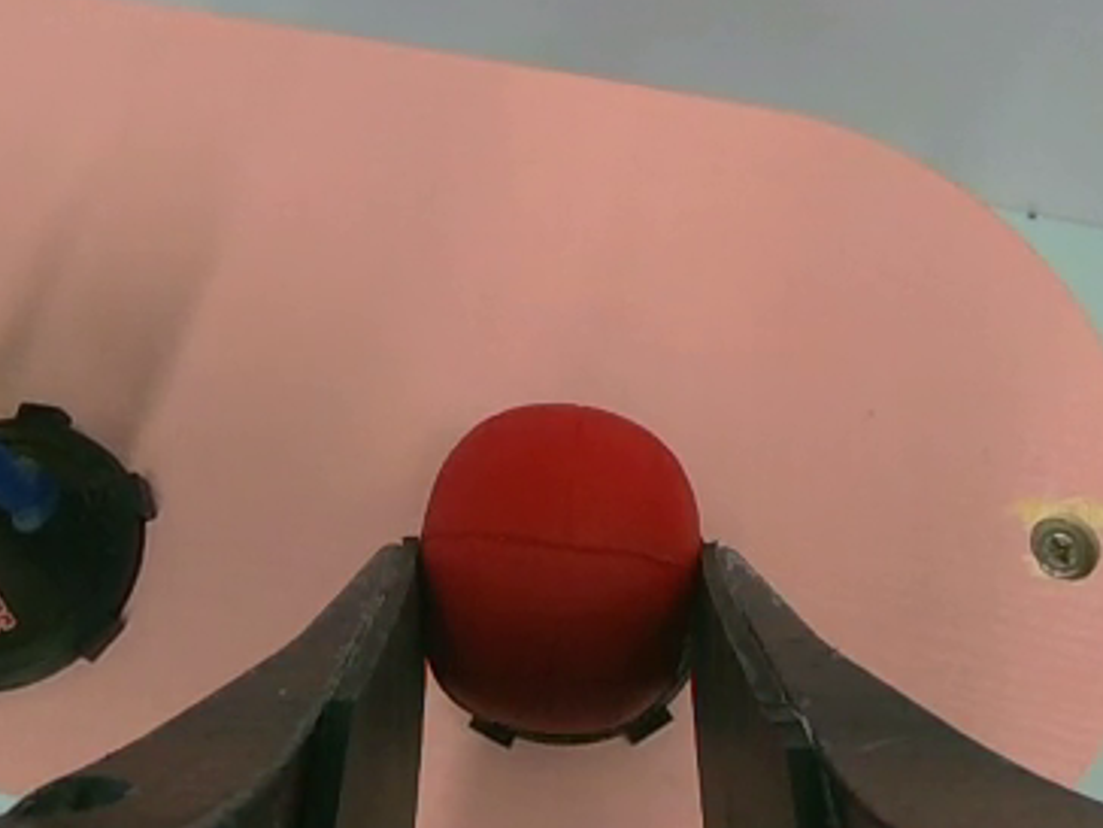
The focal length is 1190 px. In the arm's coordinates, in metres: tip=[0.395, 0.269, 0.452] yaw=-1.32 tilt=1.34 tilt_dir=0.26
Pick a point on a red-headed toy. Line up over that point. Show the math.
Red-headed toy: at (559, 544)
Going straight down, the gripper lands at: (561, 567)
Gap right in the image ≈ 0.001 m
Gap up in the image ≈ -0.001 m
Image right, in the arm's axes = (cos(yaw), sin(yaw)) = (cos(-1.32), sin(-1.32)) = (0.248, -0.969)
Image up, in the arm's axes = (-sin(yaw), cos(yaw)) = (0.969, 0.248)
Move = gap right · image right + gap up · image up = 0.001 · (0.248, -0.969) + (-0.001) · (0.969, 0.248) = (-0.001, -0.001) m
New position = tip + move = (0.395, 0.269) + (-0.001, -0.001) = (0.394, 0.268) m
Distance to move = √((-0.001)² + (-0.001)²) = 0.001 m
Lined up already (within 0.02 m)? 0.001 < 0.02, so yes
